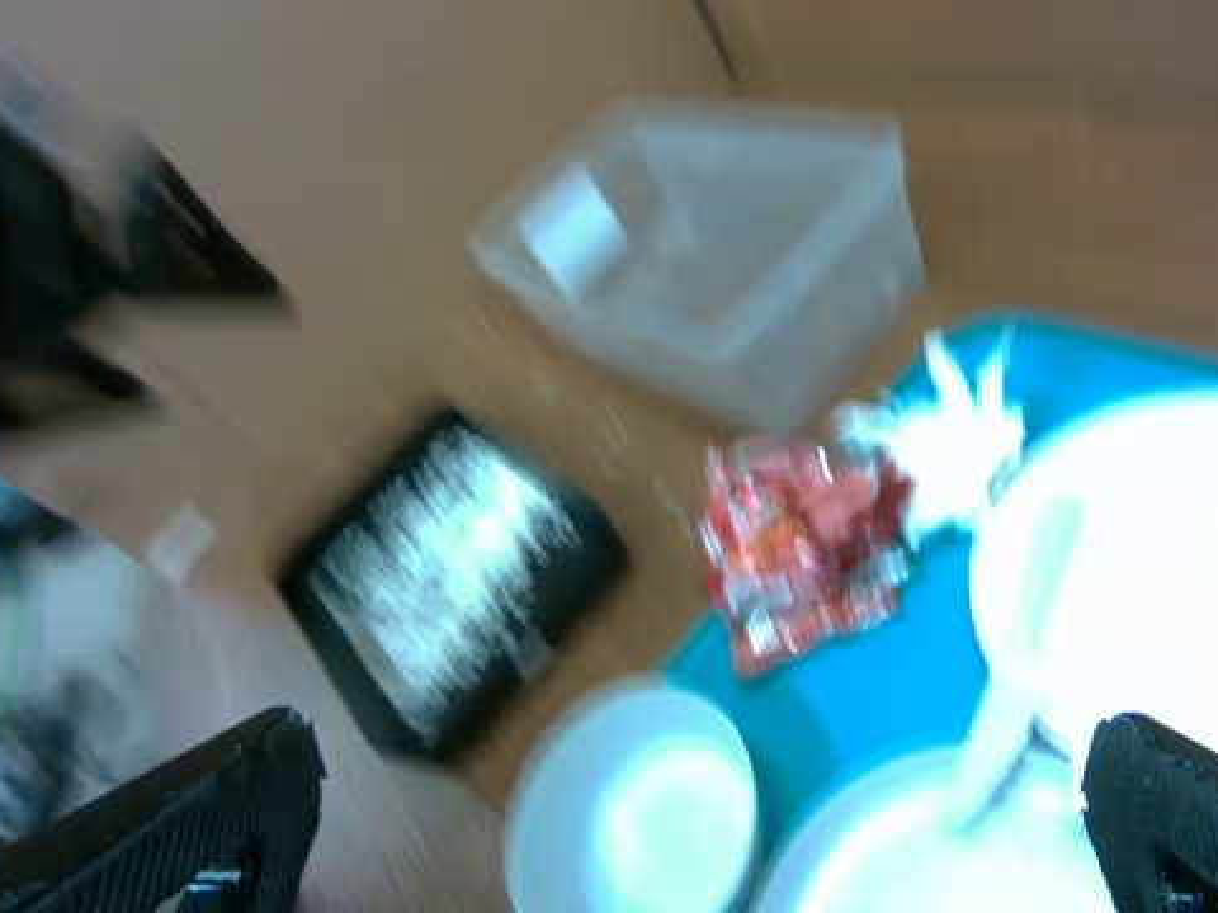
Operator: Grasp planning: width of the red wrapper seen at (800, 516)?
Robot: 0.104 m
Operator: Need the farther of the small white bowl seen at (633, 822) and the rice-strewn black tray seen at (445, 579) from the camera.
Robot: the rice-strewn black tray
